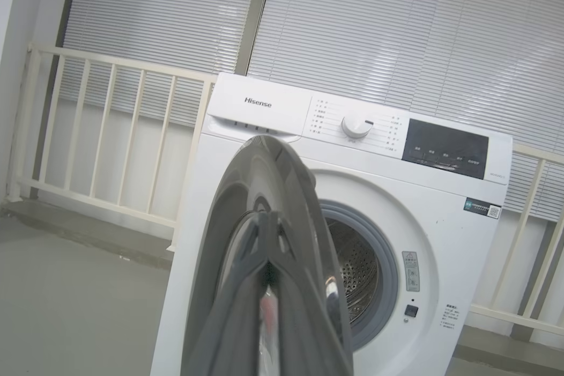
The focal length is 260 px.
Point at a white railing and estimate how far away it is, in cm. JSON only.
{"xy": [39, 50], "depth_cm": 135.9}
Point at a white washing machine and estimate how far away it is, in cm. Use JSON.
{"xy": [410, 168], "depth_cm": 48.7}
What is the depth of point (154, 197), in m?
1.452
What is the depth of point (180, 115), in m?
1.387
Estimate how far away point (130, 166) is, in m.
1.449
